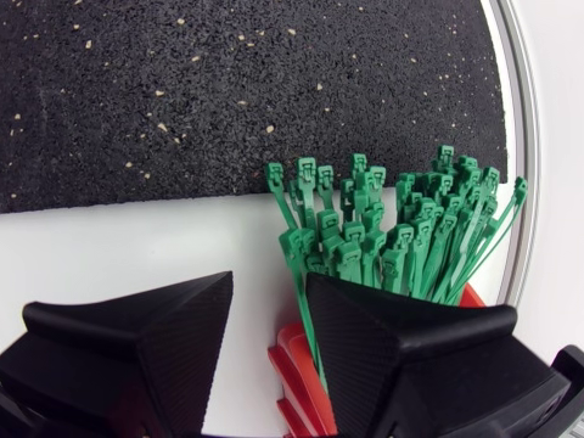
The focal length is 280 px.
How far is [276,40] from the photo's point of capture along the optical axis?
0.500 ft

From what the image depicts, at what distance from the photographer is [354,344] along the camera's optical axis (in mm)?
80

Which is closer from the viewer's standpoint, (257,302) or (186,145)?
(186,145)

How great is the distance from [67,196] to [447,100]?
0.32 metres

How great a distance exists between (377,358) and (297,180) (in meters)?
0.09

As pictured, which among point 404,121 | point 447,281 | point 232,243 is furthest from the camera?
point 404,121

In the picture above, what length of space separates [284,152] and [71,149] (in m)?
0.13

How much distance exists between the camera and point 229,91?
149mm

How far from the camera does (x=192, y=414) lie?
0.08 meters

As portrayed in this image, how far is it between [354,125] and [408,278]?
0.11 metres

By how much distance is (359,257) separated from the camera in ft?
0.34

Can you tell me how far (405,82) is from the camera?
0.20 m

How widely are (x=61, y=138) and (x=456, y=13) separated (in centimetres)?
40.0

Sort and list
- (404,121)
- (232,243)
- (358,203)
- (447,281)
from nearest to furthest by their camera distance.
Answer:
(358,203), (447,281), (232,243), (404,121)

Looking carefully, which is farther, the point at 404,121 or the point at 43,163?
the point at 404,121

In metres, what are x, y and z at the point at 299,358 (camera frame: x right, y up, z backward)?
(0.005, -0.072, -0.129)

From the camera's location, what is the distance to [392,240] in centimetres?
11.9

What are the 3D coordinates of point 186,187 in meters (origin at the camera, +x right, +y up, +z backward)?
(-0.060, 0.018, -0.150)

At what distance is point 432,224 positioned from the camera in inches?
4.98

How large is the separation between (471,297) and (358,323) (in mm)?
145

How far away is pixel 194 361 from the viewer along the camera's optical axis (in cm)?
8.4

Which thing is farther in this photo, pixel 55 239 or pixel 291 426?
pixel 291 426

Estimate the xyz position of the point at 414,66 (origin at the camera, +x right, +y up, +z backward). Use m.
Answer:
(0.110, 0.131, -0.198)
